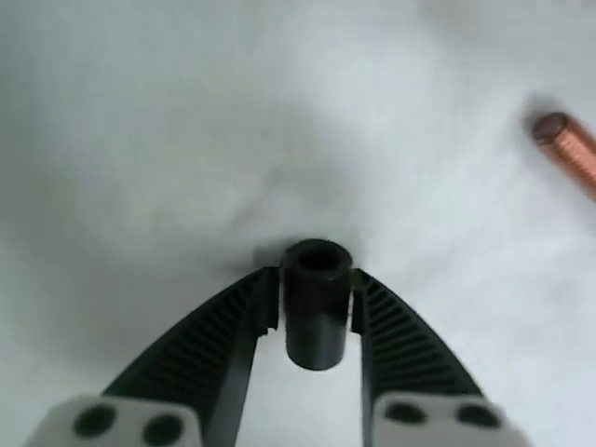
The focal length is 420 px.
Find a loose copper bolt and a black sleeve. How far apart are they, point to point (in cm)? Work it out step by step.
Loose copper bolt: pixel (568, 145), depth ~ 9.8 cm
Black sleeve: pixel (317, 314), depth ~ 11.7 cm
Difference across the image ~ 7.3 cm
Depth difference = 11.7 - 9.8 = 1.9 cm
Distance = sqrt(difference across the image**2 + depth difference**2) = sqrt(7.3**2 + 1.9**2) = 7.5 cm
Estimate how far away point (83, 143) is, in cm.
10.5
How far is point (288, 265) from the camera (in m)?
0.114
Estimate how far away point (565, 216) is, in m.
0.113
